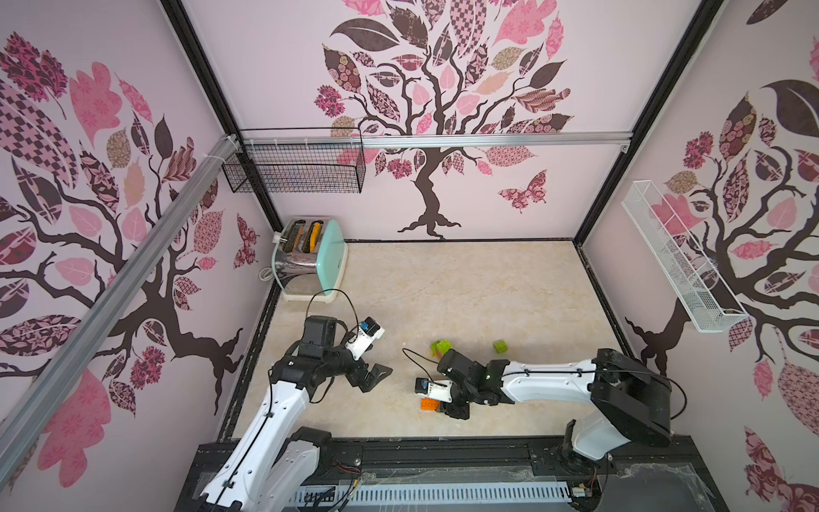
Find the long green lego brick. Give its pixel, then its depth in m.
(439, 348), 0.820 m
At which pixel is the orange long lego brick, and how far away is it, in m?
(427, 404), 0.832 m
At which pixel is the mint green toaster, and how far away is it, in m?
(310, 256), 0.951 m
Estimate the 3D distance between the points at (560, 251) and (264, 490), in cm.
115.9
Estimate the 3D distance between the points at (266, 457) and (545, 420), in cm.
68.3
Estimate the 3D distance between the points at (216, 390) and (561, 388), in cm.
87.2
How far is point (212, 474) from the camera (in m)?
0.738
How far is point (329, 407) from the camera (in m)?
0.848
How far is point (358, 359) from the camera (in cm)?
68.6
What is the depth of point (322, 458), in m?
0.658
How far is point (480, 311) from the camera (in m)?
1.047
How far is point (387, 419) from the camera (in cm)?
82.0
